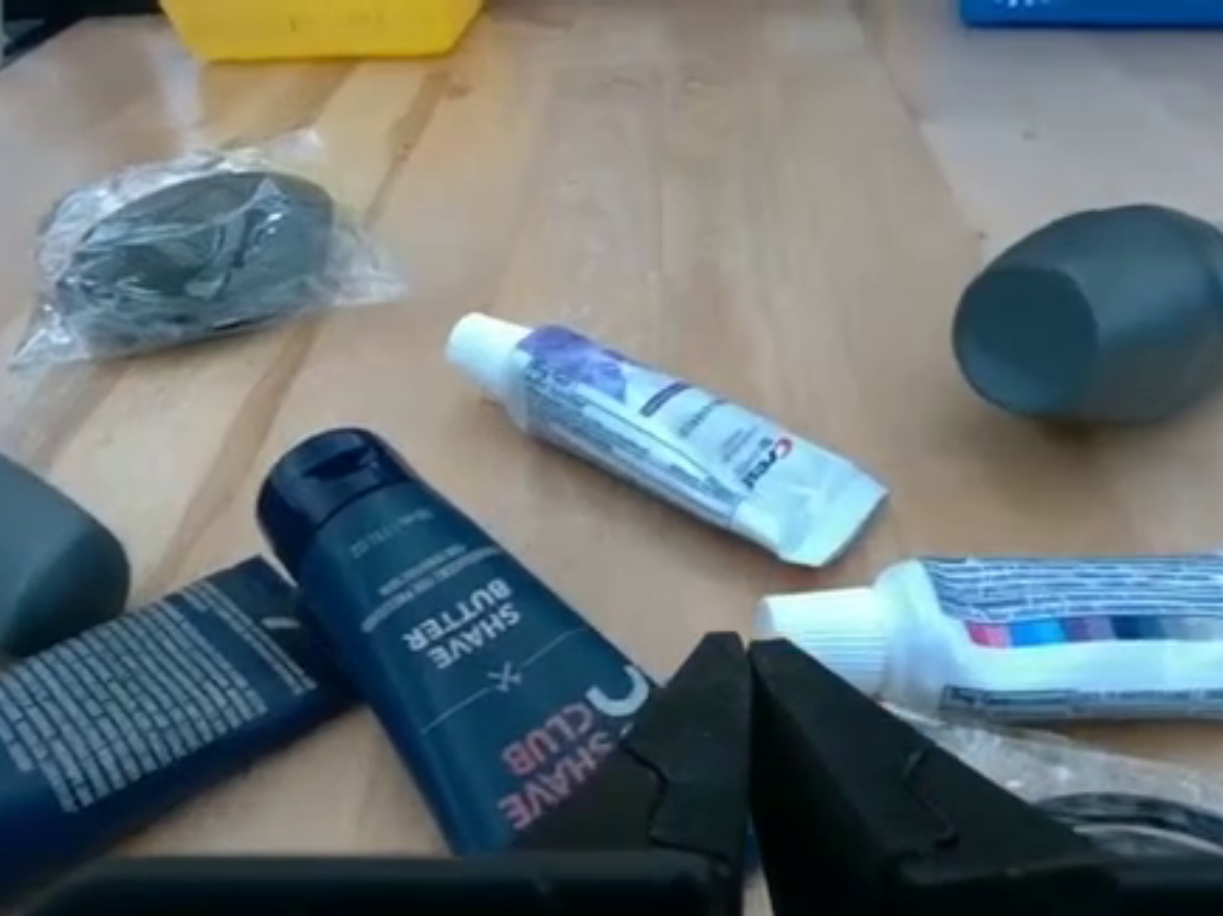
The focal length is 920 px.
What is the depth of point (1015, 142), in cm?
32.6
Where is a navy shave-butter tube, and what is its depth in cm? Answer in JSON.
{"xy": [35, 765], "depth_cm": 13.4}
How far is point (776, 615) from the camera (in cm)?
14.9
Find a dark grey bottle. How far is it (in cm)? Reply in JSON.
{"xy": [1131, 305], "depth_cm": 17.6}
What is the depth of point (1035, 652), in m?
0.14
